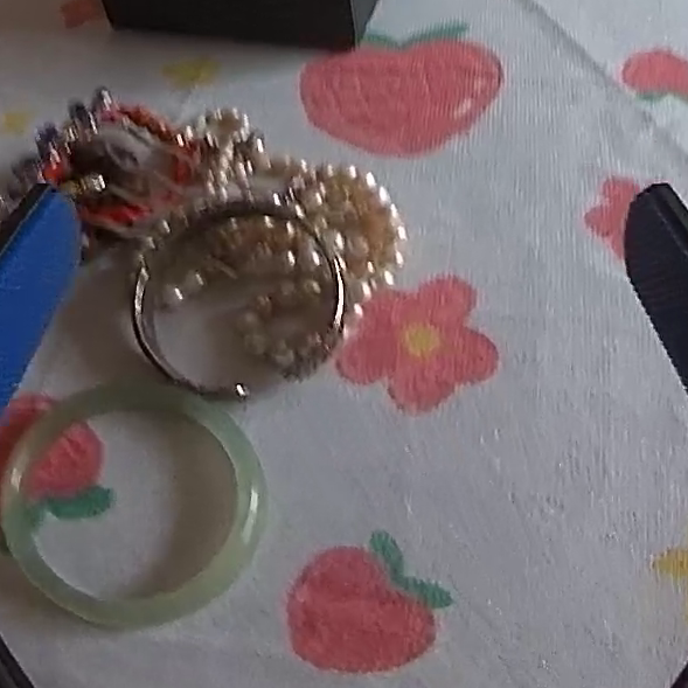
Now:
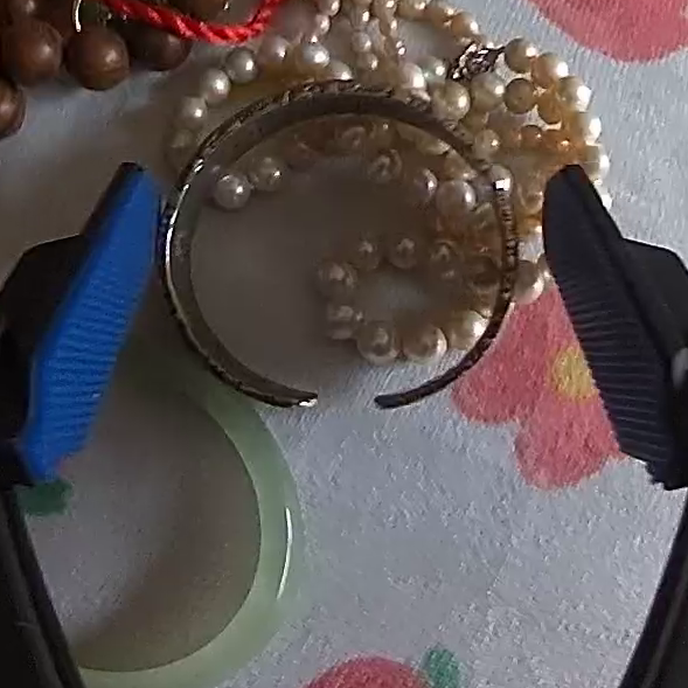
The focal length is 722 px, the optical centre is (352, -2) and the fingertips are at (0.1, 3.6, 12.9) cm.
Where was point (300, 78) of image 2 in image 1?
[194, 215]
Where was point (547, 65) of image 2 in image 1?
[346, 175]
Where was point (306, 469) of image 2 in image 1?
[258, 436]
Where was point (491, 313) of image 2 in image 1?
[341, 315]
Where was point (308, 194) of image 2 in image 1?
[221, 285]
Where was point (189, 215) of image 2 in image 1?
[150, 314]
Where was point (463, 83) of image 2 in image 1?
[294, 200]
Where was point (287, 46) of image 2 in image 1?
[186, 207]
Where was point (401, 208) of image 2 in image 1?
[278, 276]
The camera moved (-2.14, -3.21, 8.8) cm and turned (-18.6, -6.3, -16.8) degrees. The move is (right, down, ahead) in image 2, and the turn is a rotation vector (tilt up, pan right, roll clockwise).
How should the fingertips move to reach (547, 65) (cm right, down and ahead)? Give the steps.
Match in image 1: (346, 175)
Lens distortion: small
Corrected for the turn = (346, 175) rotated by (18.6, 6.3, 16.8) degrees = (408, -57)
Disparity in x = 408 − 547 = -139 px
Pixels from centre = 408 − 352 = 56 px
Depth = (focal length × move right − pixels from centre × move ahead) / disparity = (722 × (-2.14) − 56 × 8.8) / (-139) = (-1545.08 − 492.8) / (-139) = -2037.88 / (-139) = 14.7 cm
Right of the camera = (x − centre x) × depth / focal length = (547 − 352) × 14.7 / 722 = 4.0 cm
Down from the camera = (y − centre y) × depth / focal length = (65 − (-2)) × 14.7 / 722 = 1.4 cm
Offset = (right, down, depth) − fingertips = (4.0, 1.4, 14.7) − (0.1, 3.6, 12.9) = (3.9, -2.2, 1.8) cm
If I closed now, would that point be between the fingertips? no
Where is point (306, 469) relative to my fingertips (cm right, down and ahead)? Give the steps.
Match in image 1: (258, 436)
Lens distortion: significant, but it mostly cancels in the depth
Corrected for the turn = (258, 436) rotated by (18.6, 6.3, 16.8) degrees = (269, 131)
Disparity in y = 131 − 469 = -338 px
Pixels from centre = 131 − (-2) = 133 px
Depth = (focal length × move down − pixels from centre × move ahead) / disparity = (722 × (-3.21) − 133 × 8.8) / (-338) = (-2317.62 − 1170.4) / (-338) = -3488.02 / (-338) = 10.3 cm
Right of the camera ≈ -0.8 cm
Down from the camera ≈ 8.0 cm
Offset = (right, down, depth) − fingertips = (-0.8, 8.0, 10.3) − (0.1, 3.6, 12.9) = (-0.9, 4.4, -2.6) cm
If I closed now, would that point be between the fingertips? no
